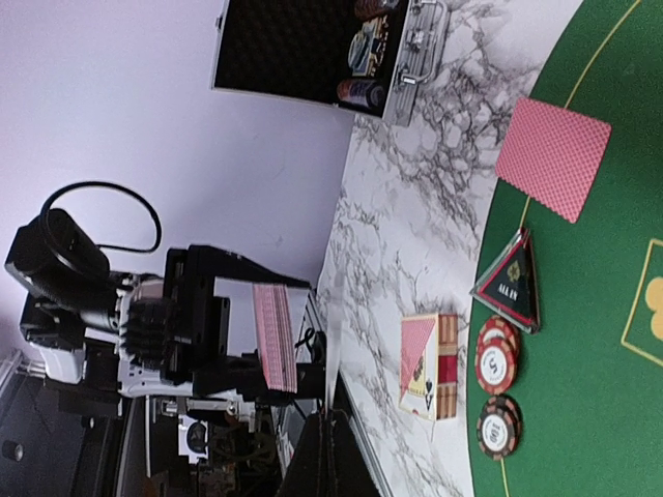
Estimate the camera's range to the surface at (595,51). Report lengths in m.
Approximately 0.152 m.
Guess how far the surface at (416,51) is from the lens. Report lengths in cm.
It's 33.9 cm away.
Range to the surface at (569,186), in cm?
Around 18.0 cm.
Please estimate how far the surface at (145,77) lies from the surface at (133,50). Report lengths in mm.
About 55 mm, straight-line.
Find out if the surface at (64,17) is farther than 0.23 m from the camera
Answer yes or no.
yes
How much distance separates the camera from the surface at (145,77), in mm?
Maybe 500 mm.
